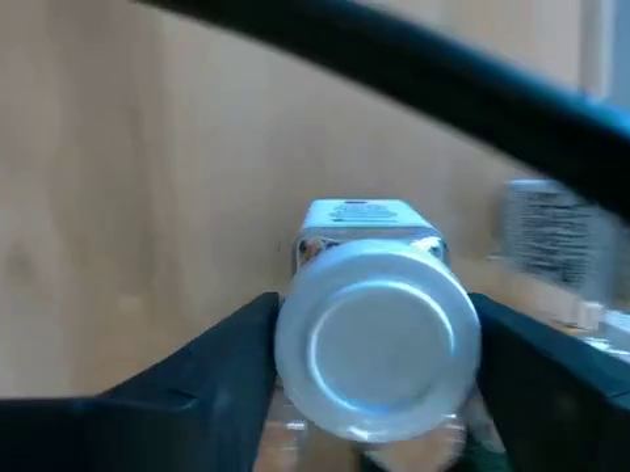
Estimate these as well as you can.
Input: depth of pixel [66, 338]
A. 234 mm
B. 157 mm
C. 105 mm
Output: A. 234 mm
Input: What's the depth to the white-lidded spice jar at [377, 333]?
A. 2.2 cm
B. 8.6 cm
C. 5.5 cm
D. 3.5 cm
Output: B. 8.6 cm
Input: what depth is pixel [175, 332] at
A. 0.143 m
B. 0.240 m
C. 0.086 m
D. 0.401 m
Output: B. 0.240 m
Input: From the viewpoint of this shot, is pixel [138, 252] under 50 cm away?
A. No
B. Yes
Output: B. Yes
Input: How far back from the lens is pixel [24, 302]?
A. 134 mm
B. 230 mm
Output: B. 230 mm
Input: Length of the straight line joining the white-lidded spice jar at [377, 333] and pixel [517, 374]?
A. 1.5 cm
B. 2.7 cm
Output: B. 2.7 cm
